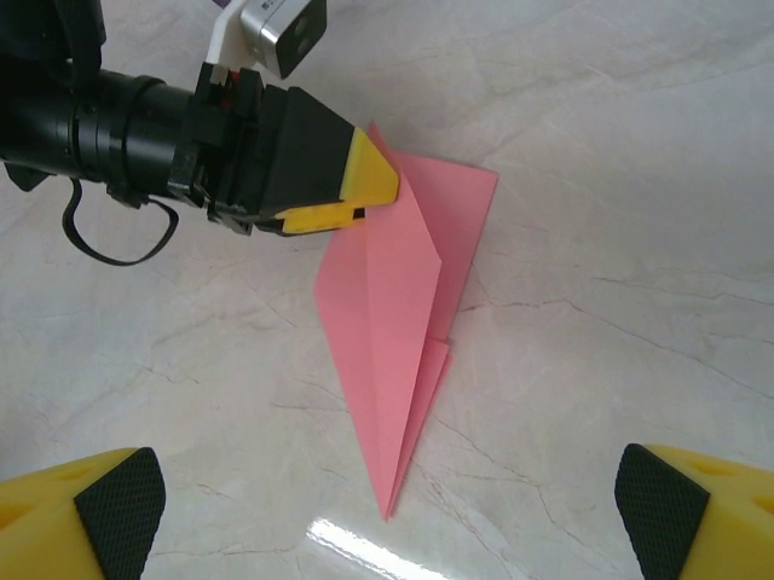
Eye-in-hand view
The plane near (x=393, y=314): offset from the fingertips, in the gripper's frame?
right: 0.4cm; down: 4.5cm; forward: 14.4cm
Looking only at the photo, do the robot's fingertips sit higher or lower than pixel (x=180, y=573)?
higher
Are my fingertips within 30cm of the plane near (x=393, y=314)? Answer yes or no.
yes
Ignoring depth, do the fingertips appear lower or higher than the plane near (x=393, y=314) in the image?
lower
